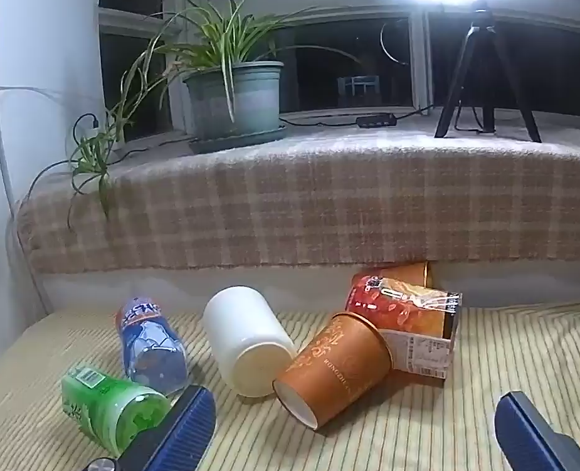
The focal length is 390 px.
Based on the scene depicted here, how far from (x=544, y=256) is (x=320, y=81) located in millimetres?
938

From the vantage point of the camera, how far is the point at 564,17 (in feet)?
2.622

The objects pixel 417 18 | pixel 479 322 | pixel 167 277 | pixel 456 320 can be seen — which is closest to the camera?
pixel 456 320

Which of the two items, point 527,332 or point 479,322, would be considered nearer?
point 527,332

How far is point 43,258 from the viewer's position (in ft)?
1.841

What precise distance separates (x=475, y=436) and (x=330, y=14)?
113.5 cm

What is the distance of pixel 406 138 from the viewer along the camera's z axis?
0.436 meters

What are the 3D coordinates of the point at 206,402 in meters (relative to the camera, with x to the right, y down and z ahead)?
(-0.025, 0.047, 0.103)

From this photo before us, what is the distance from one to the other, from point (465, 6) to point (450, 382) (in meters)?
1.065

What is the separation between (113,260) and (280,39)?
0.907 meters

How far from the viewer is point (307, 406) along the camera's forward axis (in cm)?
26.8

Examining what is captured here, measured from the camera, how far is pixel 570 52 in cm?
85.4

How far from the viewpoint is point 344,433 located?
0.912 feet

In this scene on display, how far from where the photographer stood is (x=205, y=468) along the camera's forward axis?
261 millimetres

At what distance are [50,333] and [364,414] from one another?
488 millimetres

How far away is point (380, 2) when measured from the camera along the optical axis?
96.5cm

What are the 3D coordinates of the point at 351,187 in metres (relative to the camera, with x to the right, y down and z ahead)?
(0.064, -0.051, 0.406)

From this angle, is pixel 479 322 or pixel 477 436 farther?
pixel 479 322

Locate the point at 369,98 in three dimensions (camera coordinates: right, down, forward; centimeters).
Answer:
(23.0, -42.4, 111.8)

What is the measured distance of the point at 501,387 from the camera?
0.937ft

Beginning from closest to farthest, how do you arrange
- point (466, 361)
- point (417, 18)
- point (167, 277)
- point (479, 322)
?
point (466, 361) → point (479, 322) → point (167, 277) → point (417, 18)

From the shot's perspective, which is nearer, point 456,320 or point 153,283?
point 456,320

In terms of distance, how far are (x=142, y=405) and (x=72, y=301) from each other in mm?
411
